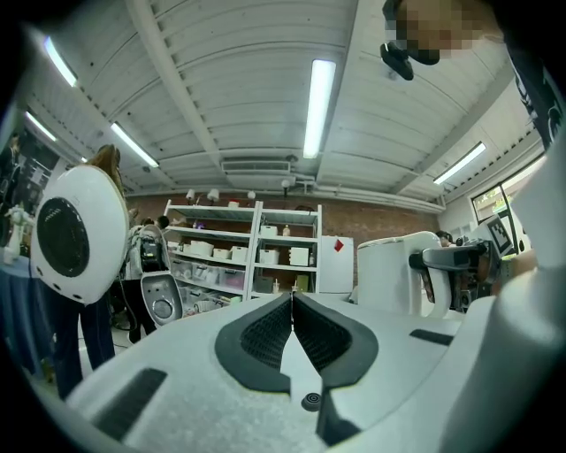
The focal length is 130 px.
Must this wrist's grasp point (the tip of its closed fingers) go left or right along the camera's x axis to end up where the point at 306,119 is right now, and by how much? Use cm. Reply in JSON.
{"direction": "right", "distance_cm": 26.2}

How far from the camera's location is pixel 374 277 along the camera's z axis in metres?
0.23

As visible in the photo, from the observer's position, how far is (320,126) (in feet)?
4.11

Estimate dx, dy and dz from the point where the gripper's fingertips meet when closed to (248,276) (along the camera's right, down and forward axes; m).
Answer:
(-0.539, 0.632, 1.635)

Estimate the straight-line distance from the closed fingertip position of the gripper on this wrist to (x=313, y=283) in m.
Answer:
2.01

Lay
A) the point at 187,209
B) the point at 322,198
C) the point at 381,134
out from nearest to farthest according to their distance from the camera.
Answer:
the point at 381,134
the point at 187,209
the point at 322,198

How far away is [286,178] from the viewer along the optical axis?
7.721 ft

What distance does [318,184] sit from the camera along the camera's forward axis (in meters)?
2.82

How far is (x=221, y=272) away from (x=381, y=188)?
370.8 centimetres

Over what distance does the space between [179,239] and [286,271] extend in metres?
2.42

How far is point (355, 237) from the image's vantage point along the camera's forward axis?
8.437 ft

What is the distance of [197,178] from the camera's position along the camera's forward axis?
9.740ft

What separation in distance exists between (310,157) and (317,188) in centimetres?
84.2

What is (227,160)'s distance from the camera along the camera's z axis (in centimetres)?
235.1

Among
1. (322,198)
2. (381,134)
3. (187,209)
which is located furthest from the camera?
(322,198)

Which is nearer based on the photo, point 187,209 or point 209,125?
point 209,125

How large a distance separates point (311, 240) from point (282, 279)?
89.1 centimetres

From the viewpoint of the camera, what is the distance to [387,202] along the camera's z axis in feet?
8.41

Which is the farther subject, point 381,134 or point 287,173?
point 287,173

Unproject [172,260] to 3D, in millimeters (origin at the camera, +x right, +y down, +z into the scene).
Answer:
(-1841, 546, 1751)

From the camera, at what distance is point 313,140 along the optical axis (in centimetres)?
145.2

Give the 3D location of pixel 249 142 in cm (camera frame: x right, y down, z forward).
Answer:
(-61.4, -141.0, 198.2)

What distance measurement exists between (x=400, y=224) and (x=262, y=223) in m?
3.15

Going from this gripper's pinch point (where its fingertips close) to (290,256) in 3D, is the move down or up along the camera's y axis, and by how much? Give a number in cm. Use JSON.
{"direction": "down", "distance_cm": 36.6}

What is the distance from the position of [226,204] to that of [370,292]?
3035 millimetres

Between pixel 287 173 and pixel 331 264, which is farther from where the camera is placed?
pixel 287 173

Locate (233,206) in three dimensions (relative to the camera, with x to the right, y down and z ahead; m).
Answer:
(-0.915, -0.349, 2.182)
